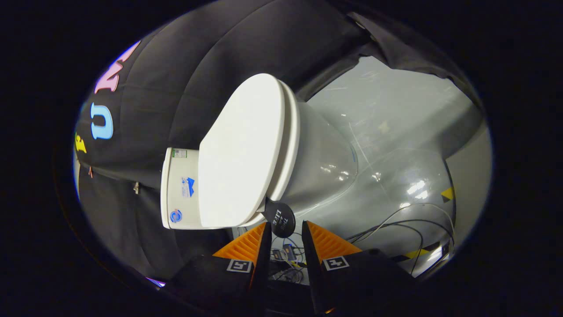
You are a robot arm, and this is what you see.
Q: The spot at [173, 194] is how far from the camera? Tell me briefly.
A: Estimated at 383 millimetres.
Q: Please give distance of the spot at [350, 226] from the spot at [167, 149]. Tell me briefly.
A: Approximately 762 millimetres.
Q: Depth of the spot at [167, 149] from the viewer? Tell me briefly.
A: Roughly 452 millimetres from the viewpoint.
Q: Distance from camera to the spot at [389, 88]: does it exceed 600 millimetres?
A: no
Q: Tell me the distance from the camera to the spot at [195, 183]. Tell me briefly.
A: The spot at [195, 183] sits about 460 millimetres away.
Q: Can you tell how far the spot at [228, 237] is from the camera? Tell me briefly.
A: About 1245 millimetres from the camera.
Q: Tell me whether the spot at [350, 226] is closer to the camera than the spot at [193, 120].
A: yes
